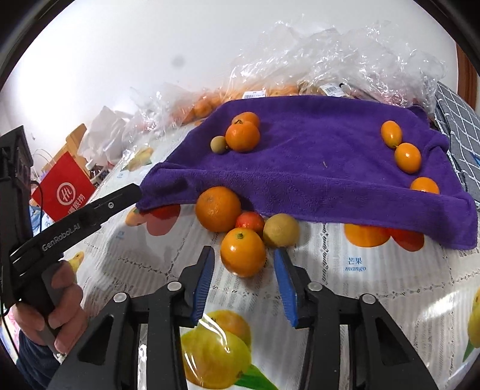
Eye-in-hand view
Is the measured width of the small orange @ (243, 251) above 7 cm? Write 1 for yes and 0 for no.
0
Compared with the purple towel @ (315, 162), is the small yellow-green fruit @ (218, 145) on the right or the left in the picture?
left
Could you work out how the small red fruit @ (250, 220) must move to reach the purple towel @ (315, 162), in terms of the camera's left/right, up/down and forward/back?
right: 7.3 cm, up: 5.8 cm, forward: 4.7 cm
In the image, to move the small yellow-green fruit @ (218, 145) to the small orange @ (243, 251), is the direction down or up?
down
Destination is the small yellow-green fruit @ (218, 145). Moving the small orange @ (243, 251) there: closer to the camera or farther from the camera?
farther
